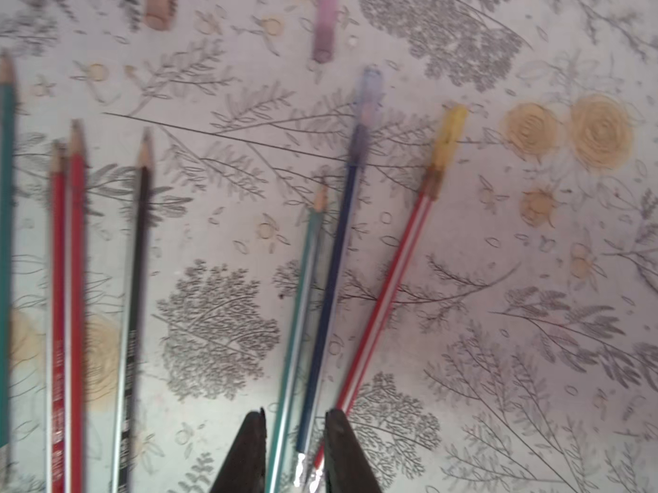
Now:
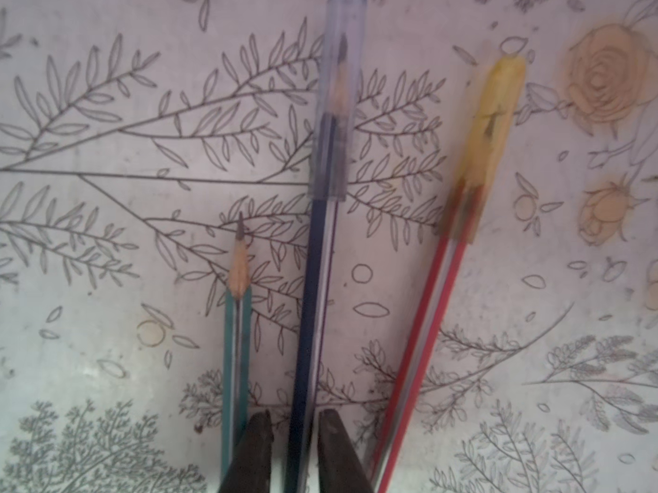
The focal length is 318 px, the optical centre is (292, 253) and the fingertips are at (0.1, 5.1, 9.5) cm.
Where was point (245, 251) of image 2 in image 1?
[323, 192]
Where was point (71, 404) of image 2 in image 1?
[215, 264]
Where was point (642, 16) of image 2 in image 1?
[549, 101]
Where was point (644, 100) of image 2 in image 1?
[556, 145]
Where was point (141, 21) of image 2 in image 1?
[288, 77]
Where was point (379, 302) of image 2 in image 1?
[395, 237]
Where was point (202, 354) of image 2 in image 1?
[290, 249]
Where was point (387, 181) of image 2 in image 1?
[403, 168]
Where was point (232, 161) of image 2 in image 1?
[322, 146]
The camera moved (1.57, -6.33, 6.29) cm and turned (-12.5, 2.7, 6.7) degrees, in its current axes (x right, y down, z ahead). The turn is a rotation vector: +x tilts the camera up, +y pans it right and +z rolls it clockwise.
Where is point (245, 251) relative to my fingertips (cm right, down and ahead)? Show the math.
Same point in image 1: (323, 192)
Lens distortion: small
Corrected for the turn = (323, 192) rotated by (12.5, -2.7, -6.7) degrees = (297, 113)
Shift in y = 113 − 251 = -138 px
Pixels from centre = 113 − 253 = -140 px
Depth = (focal length × move down − pixels from centre × move ahead) / shift = (318 × (-6.33) − (-140) × 6.29) / (-138) = (-2012.94 − (-880.6)) / (-138) = -1132.34 / (-138) = 8.2 cm
Right of the camera = (x − centre x) × depth / focal length = (245 − 292) × 8.2 / 318 = -1.2 cm
Down from the camera = (y − centre y) × depth / focal length = (251 − 253) × 8.2 / 318 = -0.1 cm
Offset = (right, down, depth) − fingertips = (-1.2, -0.1, 8.2) − (0.1, 5.1, 9.5) = (-1.3, -5.2, -1.3) cm
Between the fingers? no
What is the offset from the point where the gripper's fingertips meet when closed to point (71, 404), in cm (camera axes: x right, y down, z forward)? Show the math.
Same point in image 1: (215, 264)
Lens distortion: small
Corrected for the turn = (215, 264) rotated by (12.5, -2.7, -6.7) degrees = (196, 204)
Shift in y = 204 − 404 = -200 px
Pixels from centre = 204 − 253 = -49 px
Depth = (focal length × move down − pixels from centre × move ahead) / shift = (318 × (-6.33) − (-49) × 6.29) / (-200) = (-2012.94 − (-308.21)) / (-200) = -1704.73 / (-200) = 8.5 cm
Right of the camera ≈ -5.9 cm
Down from the camera ≈ 3.8 cm
Offset = (right, down, depth) − fingertips = (-5.9, 3.8, 8.5) − (0.1, 5.1, 9.5) = (-6.0, -1.3, -1.0) cm
Between the fingers? no
